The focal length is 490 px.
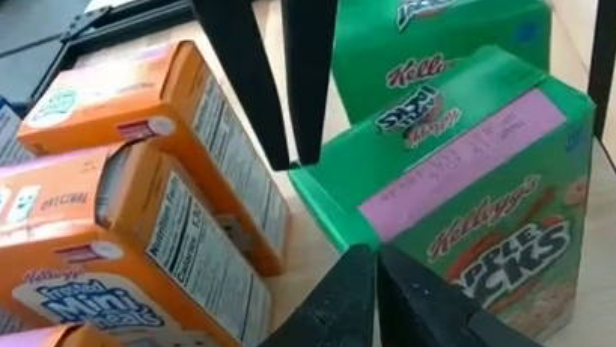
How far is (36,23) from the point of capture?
3.375 m

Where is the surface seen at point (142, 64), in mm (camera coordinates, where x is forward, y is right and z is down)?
(201, -67, -44)

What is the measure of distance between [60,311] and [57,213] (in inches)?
2.20

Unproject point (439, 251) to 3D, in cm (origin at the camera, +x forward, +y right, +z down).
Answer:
(12.0, 3.3, 1.9)

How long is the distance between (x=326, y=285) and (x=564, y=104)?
0.078m

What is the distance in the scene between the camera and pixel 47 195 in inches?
6.19

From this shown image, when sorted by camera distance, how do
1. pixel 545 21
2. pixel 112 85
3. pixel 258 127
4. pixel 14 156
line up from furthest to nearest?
pixel 14 156
pixel 112 85
pixel 545 21
pixel 258 127

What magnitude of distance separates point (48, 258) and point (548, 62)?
0.175 metres

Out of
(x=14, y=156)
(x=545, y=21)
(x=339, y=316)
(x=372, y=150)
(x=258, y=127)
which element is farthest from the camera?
(x=14, y=156)

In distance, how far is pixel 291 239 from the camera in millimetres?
275

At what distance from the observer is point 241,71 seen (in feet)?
0.324

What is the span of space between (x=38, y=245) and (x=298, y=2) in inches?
4.47

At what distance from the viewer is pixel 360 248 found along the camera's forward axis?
0.101 m

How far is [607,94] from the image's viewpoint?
0.775 feet

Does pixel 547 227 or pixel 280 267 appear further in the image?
pixel 280 267

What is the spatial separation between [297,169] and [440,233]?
0.128ft

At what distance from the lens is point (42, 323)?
194mm

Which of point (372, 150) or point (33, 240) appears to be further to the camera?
point (33, 240)

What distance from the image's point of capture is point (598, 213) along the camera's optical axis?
22.3 centimetres

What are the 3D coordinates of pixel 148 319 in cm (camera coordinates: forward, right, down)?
(18.4, -6.0, 5.5)

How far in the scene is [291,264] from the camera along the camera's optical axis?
0.263 metres

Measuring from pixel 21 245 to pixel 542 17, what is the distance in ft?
0.580
